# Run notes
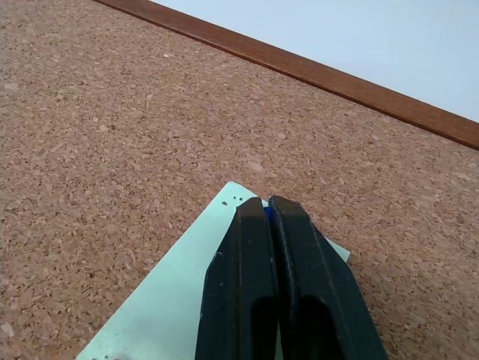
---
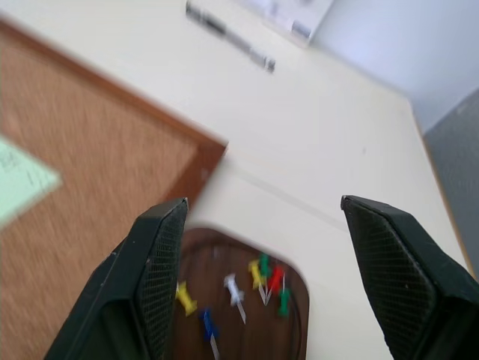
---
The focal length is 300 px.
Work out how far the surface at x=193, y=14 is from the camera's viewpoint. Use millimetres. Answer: Somewhere near 386mm.
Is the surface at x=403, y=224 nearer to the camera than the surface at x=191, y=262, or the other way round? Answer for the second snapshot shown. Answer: That's the surface at x=403, y=224.
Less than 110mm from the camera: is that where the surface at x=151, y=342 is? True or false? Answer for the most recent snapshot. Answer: True
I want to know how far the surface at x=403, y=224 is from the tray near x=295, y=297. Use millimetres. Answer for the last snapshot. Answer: approx 120mm
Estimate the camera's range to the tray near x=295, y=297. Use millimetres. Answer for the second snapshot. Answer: Estimated at 178mm.
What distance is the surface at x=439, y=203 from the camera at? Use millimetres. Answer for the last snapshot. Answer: Close to 354mm.
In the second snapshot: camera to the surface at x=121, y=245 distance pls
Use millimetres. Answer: 69mm.
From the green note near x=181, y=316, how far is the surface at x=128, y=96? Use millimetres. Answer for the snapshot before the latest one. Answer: The distance is about 100mm.
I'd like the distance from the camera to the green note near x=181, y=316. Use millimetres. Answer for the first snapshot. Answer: Its depth is about 86mm.
